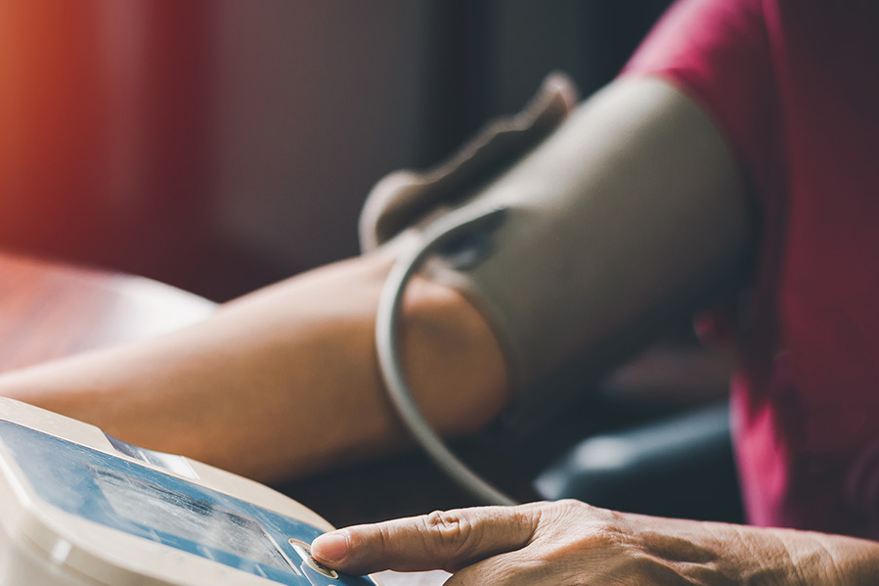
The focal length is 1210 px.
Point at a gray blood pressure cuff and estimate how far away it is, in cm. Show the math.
Location: (578, 228)
Edges: (363, 249), (738, 174)
Apparent size = √((738 − 363)² + (249 − 174)²) = 382 px
Actual size ≈ 15.9 cm
Distance from the camera = focal length × actual size ÷ apparent size = 1210 × 15.9 ÷ 382 = 50.4 cm
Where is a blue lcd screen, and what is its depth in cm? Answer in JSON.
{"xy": [181, 516], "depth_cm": 31.5}
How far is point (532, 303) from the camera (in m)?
0.479
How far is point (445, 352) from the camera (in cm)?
47.4
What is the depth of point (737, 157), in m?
0.513
